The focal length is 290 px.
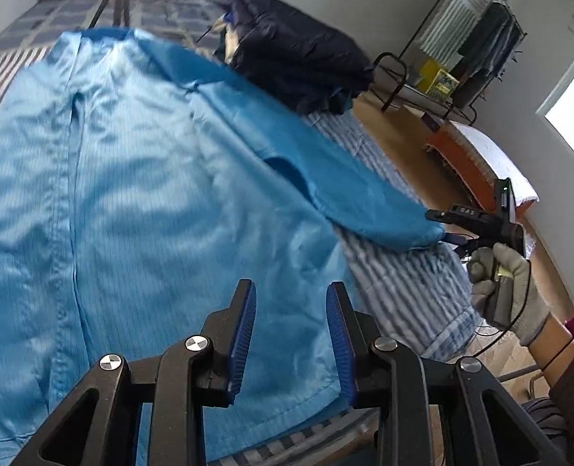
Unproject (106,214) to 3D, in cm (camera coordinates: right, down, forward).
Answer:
(-18.9, -1.7, 26.1)

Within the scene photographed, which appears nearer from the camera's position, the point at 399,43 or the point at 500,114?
the point at 399,43

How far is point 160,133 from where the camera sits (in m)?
0.360

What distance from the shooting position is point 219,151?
377 millimetres

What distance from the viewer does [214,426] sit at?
0.640 ft

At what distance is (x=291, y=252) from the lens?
32.8 cm

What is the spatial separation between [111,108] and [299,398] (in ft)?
1.464

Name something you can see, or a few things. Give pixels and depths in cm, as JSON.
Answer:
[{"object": "clothes rack", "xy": [475, 15], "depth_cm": 147.3}, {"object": "large light-blue garment", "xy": [124, 182], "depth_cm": 29.2}]

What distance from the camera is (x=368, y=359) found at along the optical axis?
8.4 cm

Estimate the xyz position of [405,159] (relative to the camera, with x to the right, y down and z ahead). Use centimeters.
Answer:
(72.8, -44.5, 163.6)

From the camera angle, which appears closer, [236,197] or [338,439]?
[338,439]

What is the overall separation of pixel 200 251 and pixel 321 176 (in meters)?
0.242

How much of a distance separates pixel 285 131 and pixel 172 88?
214 millimetres

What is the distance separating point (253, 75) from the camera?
483 mm

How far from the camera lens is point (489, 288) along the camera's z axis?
1.000ft

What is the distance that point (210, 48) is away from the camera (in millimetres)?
633

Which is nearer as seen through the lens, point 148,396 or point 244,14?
point 148,396

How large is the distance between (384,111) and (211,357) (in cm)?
228.9
